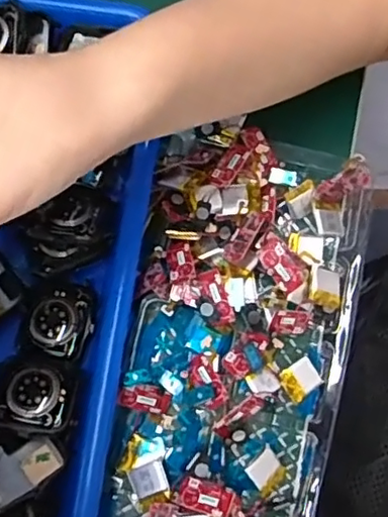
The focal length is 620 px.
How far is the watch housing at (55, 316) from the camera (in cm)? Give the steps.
Edge pixels: (60, 282), (60, 358)
Actual span ~ 3.9 cm
Span in the image = 358 - 282 = 76 px
Depth = focal length * actual span / span in the image = 620 * 3.9 / 76 = 31.8 cm
